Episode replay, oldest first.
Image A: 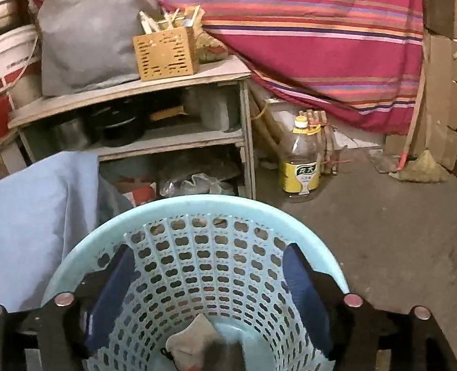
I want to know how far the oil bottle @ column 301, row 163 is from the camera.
Around 0.94 m.
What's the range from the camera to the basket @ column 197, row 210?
Around 0.28 m.
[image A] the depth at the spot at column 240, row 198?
Around 0.27 m.
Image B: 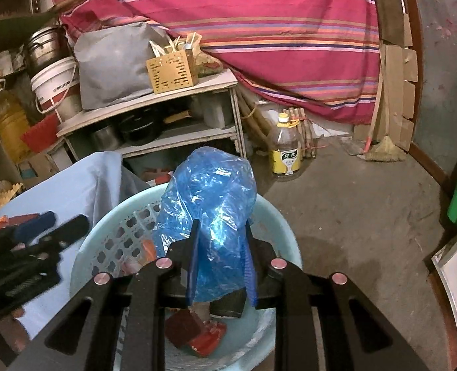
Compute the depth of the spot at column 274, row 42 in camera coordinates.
Around 0.77 m.
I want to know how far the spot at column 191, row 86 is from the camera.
Around 0.61 m.
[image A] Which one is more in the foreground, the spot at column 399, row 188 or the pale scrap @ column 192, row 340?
The pale scrap @ column 192, row 340.
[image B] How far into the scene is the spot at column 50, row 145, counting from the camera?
Around 0.63 m.
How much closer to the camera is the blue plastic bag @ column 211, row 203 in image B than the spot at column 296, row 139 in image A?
0.81 m.
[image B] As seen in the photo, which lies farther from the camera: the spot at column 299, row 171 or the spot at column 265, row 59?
The spot at column 299, row 171.
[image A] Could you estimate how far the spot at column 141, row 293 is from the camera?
Around 0.29 m.
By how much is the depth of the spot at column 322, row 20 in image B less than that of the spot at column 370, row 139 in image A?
0.58 m.
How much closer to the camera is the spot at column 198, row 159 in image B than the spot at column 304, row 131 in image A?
0.75 m.
